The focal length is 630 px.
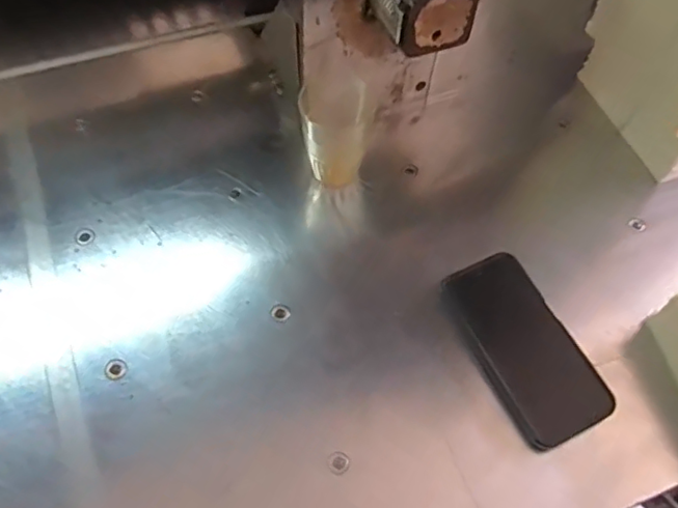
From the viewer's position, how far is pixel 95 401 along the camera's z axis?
50.2 cm

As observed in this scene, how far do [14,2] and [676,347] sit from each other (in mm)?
773

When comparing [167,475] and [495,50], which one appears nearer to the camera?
[167,475]

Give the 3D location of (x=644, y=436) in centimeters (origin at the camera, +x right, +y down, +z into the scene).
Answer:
(24.1, 14.5, 49.2)

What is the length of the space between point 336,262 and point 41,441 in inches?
10.77

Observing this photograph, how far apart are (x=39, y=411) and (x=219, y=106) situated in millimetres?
425

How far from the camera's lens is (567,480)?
0.48 metres

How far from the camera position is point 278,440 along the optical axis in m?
0.49

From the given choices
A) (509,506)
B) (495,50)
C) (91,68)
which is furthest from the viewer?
(91,68)

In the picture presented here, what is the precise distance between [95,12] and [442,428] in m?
0.64

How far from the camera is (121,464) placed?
48.1 centimetres

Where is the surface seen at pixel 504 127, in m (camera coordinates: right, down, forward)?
(0.195, -0.150, 0.740)

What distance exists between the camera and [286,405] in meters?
0.50

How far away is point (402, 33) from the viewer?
19.44 inches

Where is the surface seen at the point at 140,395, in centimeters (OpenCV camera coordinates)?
(-15.6, 11.2, 50.7)

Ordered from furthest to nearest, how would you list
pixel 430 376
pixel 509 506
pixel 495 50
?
pixel 495 50 → pixel 430 376 → pixel 509 506

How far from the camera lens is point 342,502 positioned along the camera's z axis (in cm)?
46.7

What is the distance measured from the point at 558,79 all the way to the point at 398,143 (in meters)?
0.19

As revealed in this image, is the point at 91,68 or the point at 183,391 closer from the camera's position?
the point at 183,391

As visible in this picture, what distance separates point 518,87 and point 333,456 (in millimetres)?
443

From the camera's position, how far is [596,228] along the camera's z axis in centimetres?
71.1

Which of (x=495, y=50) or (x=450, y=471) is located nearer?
(x=450, y=471)

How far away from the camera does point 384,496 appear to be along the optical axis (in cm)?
47.2
